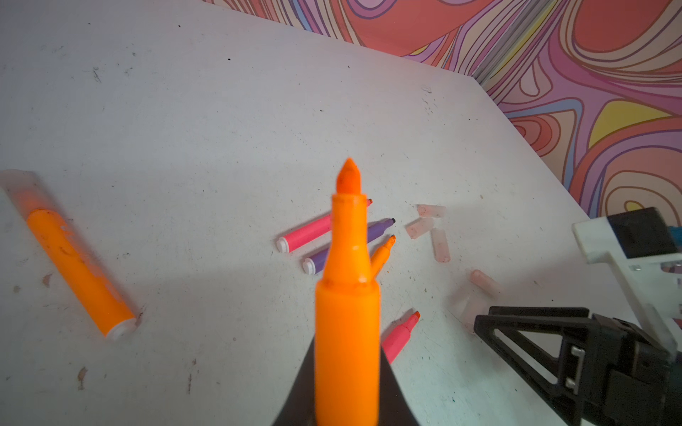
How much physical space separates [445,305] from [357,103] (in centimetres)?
30.7

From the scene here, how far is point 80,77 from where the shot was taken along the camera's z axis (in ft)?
0.763

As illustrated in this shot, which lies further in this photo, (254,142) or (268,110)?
(268,110)

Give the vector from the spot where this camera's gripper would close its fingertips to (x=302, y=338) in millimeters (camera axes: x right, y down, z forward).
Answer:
(-32, 46, 96)

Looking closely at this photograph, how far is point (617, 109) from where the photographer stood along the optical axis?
50.4 centimetres

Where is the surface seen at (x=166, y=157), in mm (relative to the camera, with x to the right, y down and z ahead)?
(-167, -45, 224)

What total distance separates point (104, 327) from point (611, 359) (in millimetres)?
312

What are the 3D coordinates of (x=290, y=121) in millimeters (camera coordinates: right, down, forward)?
(-70, -107, 313)

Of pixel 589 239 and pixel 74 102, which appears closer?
pixel 589 239

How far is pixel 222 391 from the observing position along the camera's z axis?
6.15 inches

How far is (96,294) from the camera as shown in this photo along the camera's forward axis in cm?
14.8

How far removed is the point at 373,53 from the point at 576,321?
541 mm

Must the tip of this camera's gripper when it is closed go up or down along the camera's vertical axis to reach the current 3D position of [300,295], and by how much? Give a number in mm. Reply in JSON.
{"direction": "down", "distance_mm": 19}

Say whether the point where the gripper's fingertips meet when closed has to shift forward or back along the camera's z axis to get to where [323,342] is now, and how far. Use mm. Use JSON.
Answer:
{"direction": "back", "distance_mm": 39}

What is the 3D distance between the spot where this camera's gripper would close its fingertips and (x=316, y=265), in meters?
0.119

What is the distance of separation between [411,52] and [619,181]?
53.7cm

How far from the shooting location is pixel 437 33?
1.963ft

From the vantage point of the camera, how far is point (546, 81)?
0.608m

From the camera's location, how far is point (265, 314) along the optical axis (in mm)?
189

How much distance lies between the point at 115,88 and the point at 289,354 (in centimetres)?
29.5

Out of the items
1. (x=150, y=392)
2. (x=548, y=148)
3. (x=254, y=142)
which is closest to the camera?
(x=150, y=392)

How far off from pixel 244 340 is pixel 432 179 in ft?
1.029

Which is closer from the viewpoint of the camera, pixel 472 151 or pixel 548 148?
pixel 472 151

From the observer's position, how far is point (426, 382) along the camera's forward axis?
0.687 feet

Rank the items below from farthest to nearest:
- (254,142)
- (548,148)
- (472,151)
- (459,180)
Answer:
(548,148) > (472,151) > (459,180) > (254,142)

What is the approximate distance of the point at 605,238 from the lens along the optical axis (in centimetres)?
17.6

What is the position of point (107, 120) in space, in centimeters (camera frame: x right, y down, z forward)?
(-22.0, -7.6, 22.1)
